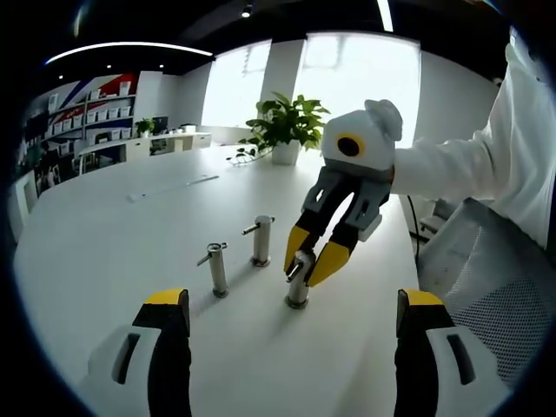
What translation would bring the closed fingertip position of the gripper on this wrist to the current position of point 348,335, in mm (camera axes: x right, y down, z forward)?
(57, 68, 34)

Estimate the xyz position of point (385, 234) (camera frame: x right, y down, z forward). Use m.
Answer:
(0.211, 0.051, 0.365)

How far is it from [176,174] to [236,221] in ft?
1.24

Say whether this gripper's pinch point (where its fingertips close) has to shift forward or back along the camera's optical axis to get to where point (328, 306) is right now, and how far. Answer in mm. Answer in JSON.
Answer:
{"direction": "forward", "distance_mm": 70}

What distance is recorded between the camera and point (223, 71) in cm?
294.4

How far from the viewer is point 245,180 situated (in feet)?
1.81

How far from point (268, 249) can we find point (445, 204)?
2.06 meters

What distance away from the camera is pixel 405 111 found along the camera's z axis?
1.75m

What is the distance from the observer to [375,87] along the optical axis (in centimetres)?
182.8

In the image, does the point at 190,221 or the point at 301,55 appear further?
the point at 301,55

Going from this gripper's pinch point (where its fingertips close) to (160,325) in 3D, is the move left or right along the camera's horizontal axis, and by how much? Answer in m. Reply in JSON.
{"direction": "left", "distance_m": 0.066}

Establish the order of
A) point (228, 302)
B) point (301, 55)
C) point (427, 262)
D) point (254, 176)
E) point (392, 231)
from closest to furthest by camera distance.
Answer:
point (228, 302) → point (427, 262) → point (392, 231) → point (254, 176) → point (301, 55)

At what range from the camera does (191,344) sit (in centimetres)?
11.4

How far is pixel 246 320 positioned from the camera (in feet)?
0.51

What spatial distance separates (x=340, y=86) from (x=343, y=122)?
102.79 inches

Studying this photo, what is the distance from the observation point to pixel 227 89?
3.03 metres

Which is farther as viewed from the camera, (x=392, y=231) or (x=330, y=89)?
(x=330, y=89)

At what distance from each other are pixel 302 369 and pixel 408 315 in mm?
108

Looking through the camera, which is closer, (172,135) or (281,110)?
(281,110)

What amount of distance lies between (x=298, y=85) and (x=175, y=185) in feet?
8.78

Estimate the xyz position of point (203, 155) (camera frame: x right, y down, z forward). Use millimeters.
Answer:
(-454, -301, 864)

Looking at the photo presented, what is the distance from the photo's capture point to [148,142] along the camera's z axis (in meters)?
2.01

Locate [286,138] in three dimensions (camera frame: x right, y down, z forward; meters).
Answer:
(-0.015, -0.323, 0.764)

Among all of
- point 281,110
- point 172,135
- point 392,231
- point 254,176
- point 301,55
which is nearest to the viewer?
point 392,231

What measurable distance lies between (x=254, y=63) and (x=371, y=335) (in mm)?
3868

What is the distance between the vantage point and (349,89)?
6.598ft

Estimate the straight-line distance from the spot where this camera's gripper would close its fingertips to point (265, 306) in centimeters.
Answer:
7.8
